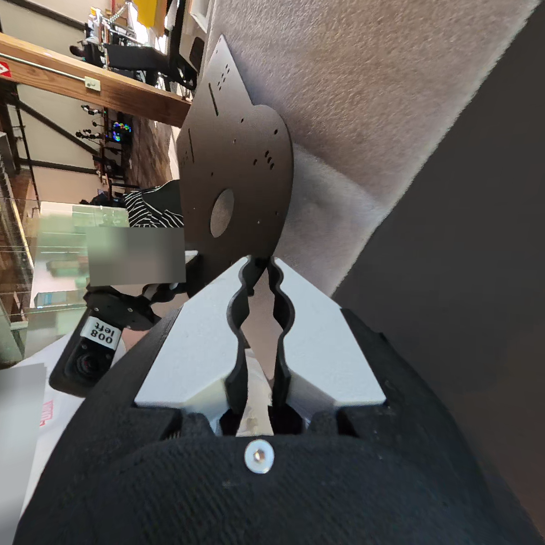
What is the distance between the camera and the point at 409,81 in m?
0.121

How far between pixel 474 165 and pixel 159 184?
5574mm

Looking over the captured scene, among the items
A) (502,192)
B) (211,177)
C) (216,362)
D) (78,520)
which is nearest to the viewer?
(78,520)

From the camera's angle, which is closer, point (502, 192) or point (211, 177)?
point (502, 192)

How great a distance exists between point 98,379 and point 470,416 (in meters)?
0.285

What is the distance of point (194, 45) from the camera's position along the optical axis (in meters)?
1.209

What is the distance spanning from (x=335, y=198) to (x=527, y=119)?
0.082m

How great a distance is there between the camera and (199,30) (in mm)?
1172

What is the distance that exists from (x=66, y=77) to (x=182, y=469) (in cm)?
353.2

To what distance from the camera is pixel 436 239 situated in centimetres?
11.6

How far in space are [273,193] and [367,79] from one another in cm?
7.5

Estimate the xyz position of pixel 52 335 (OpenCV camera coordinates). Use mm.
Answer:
(-1959, 566, 2138)

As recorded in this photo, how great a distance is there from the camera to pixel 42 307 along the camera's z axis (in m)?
2.200

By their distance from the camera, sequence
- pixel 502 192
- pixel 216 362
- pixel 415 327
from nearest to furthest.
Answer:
pixel 216 362 < pixel 502 192 < pixel 415 327

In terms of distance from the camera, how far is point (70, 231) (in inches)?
115.19

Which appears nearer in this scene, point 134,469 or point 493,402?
point 134,469

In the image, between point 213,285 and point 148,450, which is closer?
point 148,450

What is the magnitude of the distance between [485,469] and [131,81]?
3599mm

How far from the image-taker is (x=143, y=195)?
1600 mm

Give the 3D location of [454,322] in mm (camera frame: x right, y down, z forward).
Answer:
(78, 22, 111)

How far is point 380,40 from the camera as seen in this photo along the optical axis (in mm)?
132

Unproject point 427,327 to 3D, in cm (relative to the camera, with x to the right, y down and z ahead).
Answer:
(7.2, 2.6, 12.0)

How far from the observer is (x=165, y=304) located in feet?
0.848
